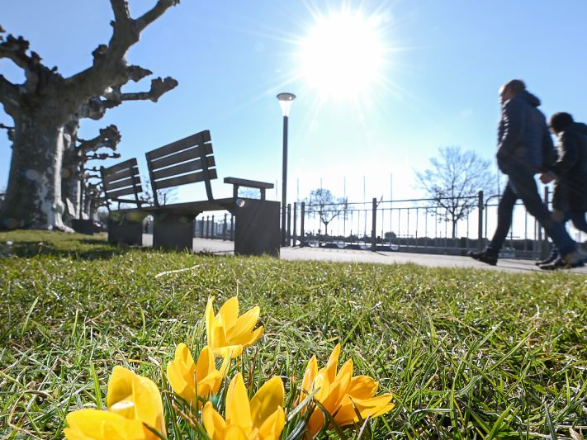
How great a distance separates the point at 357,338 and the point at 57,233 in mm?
11057

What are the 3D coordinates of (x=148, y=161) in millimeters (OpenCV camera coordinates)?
(-2336, -942, 6116)

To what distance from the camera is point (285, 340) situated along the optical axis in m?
1.06

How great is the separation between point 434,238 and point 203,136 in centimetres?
1080

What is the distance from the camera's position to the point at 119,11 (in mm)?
9389

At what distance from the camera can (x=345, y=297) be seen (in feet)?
5.58

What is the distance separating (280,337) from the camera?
111 cm

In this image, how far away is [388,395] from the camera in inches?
16.6

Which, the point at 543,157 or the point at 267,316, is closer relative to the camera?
the point at 267,316

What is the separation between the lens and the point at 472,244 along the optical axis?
15.2 meters

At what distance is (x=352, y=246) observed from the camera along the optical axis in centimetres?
1610

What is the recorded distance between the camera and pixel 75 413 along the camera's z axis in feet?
0.88

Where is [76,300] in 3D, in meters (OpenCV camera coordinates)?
(-0.85, 0.32, 1.50)

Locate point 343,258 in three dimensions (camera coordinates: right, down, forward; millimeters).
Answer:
(839, 646, 6315)

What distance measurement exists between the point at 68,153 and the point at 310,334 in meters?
19.5

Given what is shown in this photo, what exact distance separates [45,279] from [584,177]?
224 inches

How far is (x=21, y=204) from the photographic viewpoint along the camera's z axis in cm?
1089

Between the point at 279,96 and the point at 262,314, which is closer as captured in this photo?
the point at 262,314

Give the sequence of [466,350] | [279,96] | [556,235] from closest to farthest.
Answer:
1. [466,350]
2. [556,235]
3. [279,96]

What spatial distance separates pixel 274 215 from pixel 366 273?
262cm

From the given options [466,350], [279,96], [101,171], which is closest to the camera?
[466,350]

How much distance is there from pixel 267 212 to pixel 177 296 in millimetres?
3459

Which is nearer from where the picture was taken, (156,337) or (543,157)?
(156,337)
